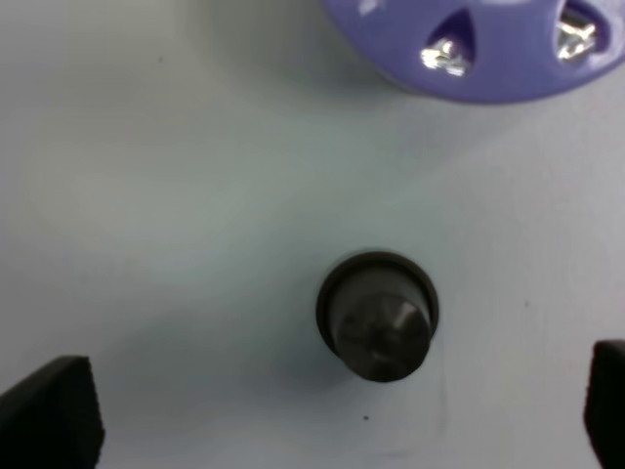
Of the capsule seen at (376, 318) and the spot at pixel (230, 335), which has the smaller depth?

The capsule seen at (376, 318)

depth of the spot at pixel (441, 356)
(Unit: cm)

About 16.3 cm

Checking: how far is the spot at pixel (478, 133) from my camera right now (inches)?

About 6.1 in

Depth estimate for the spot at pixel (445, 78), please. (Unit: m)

About 0.107 m

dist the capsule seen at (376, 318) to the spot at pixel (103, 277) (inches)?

About 3.1 in

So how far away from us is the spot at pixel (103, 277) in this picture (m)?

About 0.165 m

